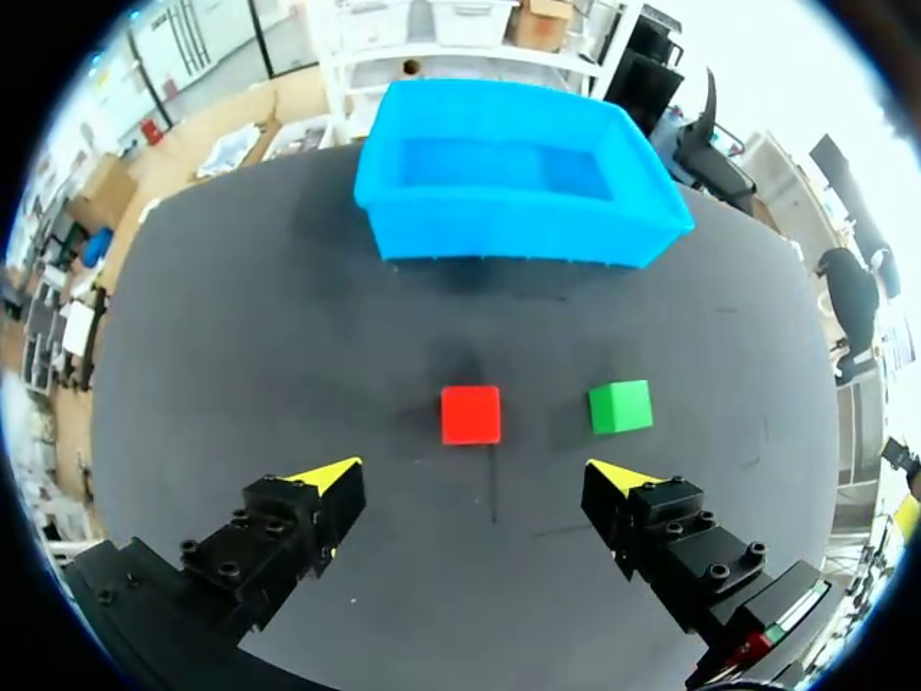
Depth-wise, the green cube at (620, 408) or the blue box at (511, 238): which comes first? The green cube
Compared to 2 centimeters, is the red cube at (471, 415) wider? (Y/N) Y
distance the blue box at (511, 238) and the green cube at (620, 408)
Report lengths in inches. 5.1 inches
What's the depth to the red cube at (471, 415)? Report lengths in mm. 156 millimeters
